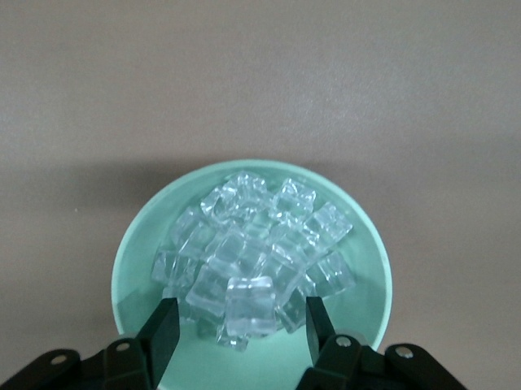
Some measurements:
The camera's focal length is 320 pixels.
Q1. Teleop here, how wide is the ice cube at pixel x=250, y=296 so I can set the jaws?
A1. Approximately 2.8 centimeters.

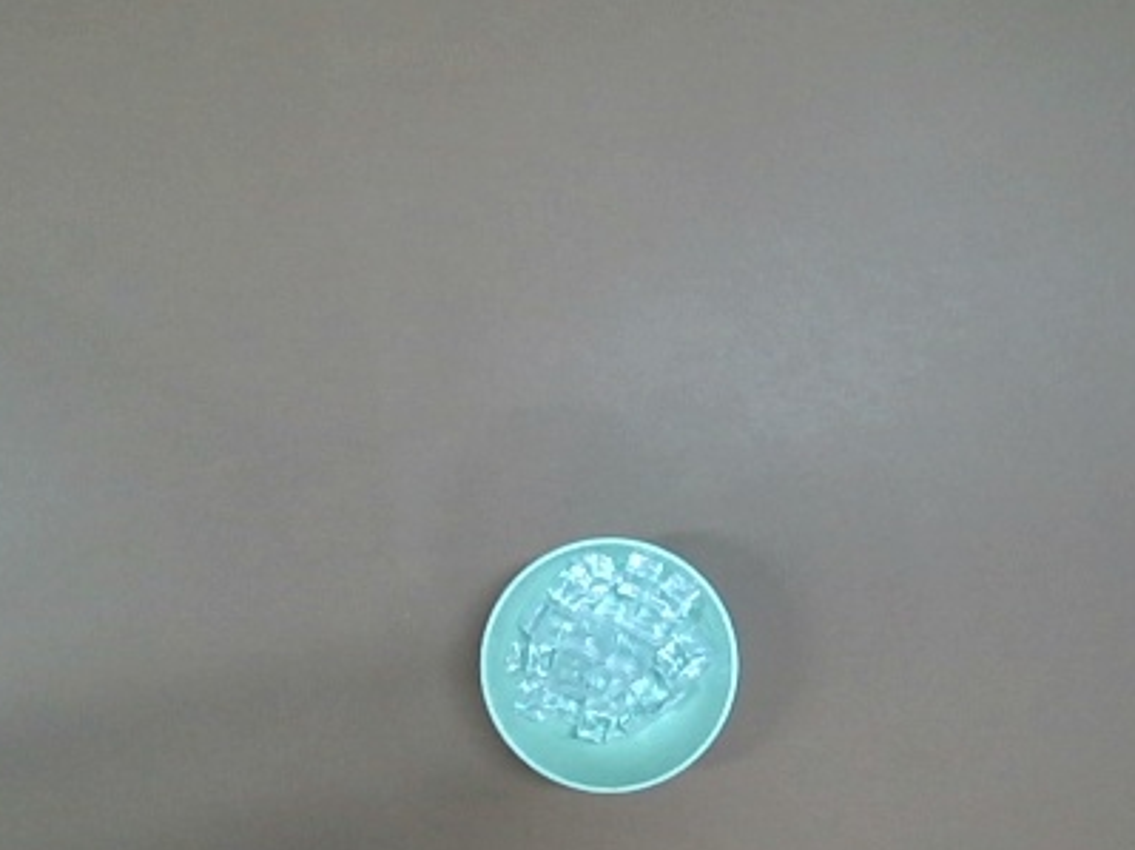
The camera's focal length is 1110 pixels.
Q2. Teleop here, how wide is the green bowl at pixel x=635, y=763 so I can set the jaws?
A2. Approximately 13.5 centimeters.

